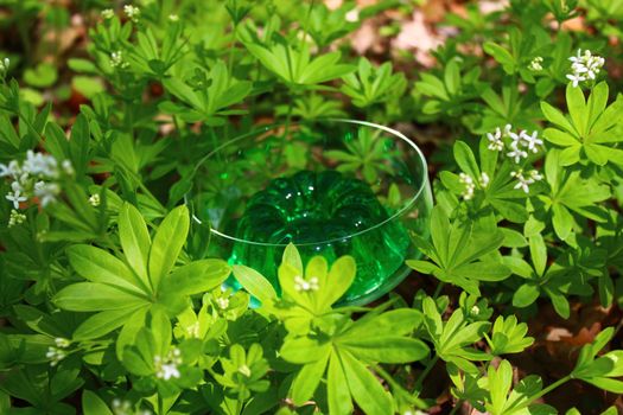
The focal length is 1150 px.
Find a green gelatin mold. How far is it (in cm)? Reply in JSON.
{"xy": [323, 228], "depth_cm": 61.3}
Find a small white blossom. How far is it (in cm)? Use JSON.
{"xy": [584, 66], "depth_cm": 57.3}
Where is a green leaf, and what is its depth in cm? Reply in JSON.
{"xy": [95, 298], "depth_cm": 51.2}
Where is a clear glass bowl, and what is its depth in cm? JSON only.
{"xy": [317, 198], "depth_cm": 64.5}
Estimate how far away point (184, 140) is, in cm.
69.6
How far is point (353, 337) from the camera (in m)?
0.50
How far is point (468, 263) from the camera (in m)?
0.55
